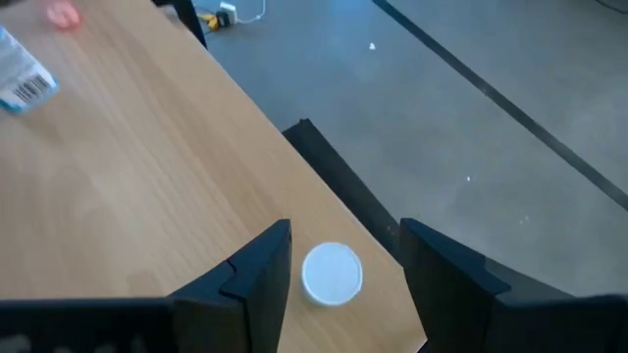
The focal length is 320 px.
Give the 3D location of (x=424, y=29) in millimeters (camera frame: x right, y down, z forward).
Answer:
(584, -827, 1774)

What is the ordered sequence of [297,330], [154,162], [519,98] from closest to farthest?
[297,330] < [154,162] < [519,98]

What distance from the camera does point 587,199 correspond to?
1.39m

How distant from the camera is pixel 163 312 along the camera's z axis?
1.36 inches

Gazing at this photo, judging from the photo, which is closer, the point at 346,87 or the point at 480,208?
the point at 480,208

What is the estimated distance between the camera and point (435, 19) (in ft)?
5.96

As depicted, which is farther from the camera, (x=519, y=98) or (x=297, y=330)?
(x=519, y=98)

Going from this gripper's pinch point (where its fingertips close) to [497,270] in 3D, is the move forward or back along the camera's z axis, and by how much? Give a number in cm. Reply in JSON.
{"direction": "back", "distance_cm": 4.1}

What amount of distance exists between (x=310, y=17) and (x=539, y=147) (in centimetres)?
134.5

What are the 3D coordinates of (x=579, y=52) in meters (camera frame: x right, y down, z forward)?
(1.475, -0.710, 1.790)

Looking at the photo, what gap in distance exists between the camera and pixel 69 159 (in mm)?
214

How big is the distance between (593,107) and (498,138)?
1.987 feet

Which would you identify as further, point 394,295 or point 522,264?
point 522,264

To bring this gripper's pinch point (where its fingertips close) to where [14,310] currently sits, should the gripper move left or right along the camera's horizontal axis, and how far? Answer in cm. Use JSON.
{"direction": "left", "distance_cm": 4.4}

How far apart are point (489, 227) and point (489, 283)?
1.41 metres

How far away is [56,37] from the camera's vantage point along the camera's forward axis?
25.7cm

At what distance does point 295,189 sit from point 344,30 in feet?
5.61

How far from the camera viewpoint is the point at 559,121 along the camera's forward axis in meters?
1.57

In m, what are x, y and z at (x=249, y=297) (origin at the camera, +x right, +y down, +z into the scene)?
(-0.013, 0.023, 0.060)

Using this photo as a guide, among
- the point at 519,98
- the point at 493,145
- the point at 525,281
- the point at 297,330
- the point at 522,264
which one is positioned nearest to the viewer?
the point at 525,281

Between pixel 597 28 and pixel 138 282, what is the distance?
8.643 feet

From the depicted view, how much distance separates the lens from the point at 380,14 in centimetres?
180.0

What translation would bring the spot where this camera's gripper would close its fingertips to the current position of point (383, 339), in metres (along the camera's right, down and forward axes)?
(0.026, 0.076, 0.073)

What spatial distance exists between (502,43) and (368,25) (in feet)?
2.51

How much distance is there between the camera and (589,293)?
4.000 ft

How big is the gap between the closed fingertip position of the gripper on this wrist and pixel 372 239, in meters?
0.10

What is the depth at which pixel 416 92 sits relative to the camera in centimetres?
157.2
